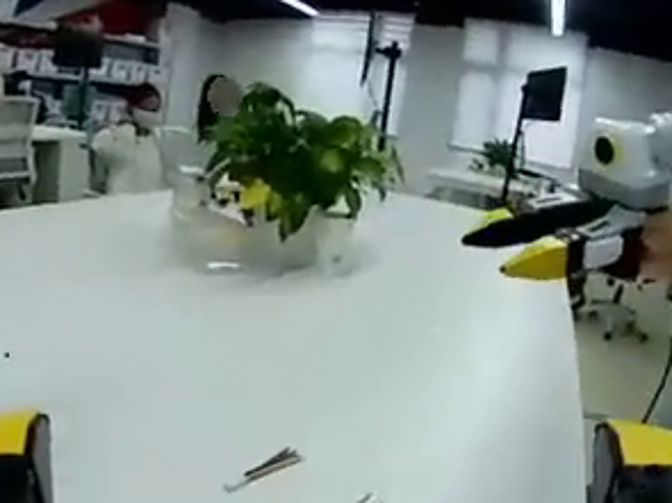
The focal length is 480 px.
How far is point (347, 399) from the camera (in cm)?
49.2
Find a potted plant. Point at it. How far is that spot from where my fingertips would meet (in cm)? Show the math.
Where the fingertips would meet: at (323, 386), depth ~ 12.4 cm
Potted plant: at (304, 169), depth ~ 84.4 cm
Forward = object depth - fingertip depth = 84.4 - 12.4 = 72.0 cm
Right of the fingertips ~ -4.8 cm
Down from the fingertips ~ -10.7 cm
Straight-line distance = sqrt(forward**2 + right**2 + down**2) = sqrt(72.0**2 + (-4.8)**2 + (-10.7)**2) = 72.9 cm
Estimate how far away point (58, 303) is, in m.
0.58
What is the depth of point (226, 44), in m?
6.60
